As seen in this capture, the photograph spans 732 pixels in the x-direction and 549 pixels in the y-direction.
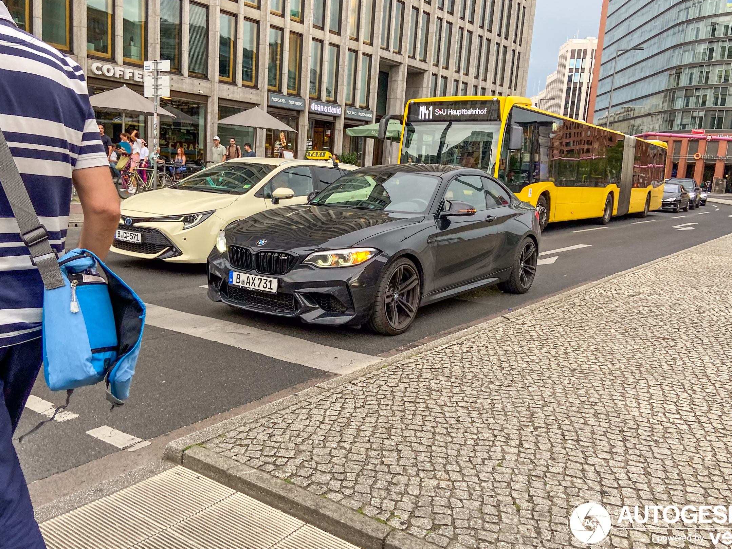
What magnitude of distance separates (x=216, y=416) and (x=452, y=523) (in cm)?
179

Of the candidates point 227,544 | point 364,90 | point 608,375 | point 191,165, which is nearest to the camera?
point 227,544

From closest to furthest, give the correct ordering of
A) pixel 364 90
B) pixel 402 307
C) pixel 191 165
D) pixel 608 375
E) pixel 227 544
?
pixel 227 544
pixel 608 375
pixel 402 307
pixel 191 165
pixel 364 90

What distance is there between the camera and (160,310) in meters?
6.53

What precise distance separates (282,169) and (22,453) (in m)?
6.65

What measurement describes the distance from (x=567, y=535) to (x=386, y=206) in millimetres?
4434

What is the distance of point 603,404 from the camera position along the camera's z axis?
168 inches

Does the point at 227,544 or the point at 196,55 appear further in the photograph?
the point at 196,55

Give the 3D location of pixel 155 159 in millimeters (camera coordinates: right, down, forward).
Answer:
(-5629, -3089, 17579)

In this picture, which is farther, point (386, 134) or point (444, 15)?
point (444, 15)

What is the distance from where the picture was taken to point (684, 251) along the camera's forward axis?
13423mm

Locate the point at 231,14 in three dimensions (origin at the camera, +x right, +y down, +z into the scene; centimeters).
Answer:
(-590, -1142, 2888)

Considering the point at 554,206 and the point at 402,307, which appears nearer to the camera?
the point at 402,307

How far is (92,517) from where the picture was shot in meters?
2.79

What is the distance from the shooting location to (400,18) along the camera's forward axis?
40113 mm

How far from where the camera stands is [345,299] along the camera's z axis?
18.5 ft

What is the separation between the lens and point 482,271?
745cm

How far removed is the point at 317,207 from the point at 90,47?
2050 centimetres

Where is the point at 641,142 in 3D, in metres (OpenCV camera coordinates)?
(10.01, -4.80, 24.30)

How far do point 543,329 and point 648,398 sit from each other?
1808mm

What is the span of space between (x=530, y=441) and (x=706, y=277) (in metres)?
7.83

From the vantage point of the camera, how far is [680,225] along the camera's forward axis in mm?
22949

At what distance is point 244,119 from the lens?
23891mm
